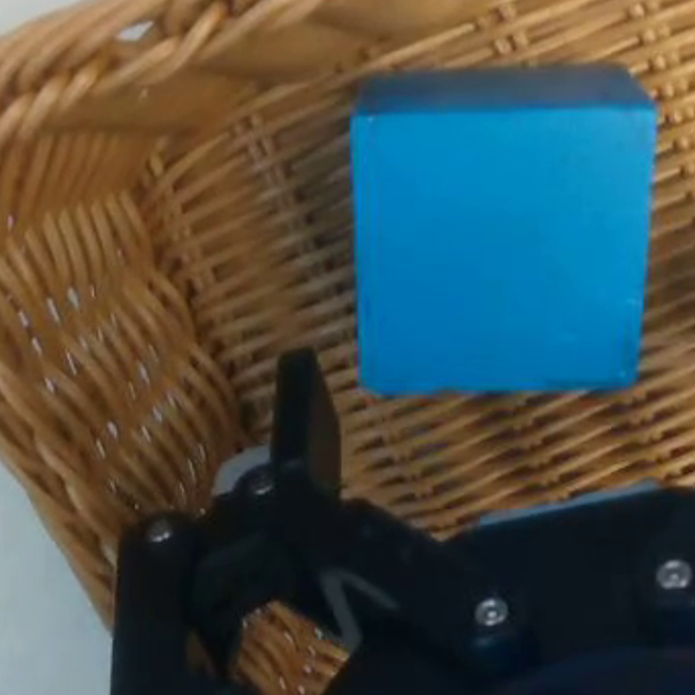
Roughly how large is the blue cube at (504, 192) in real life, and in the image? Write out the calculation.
True span: about 6.1 cm
Edge pixels: (502, 69), (509, 390)
Span in pixels = sqrt((509 - 502)^2 + (390 - 69)^2) = 321 px
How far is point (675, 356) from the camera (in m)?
0.276
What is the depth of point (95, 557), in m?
0.253
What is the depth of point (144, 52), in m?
0.212
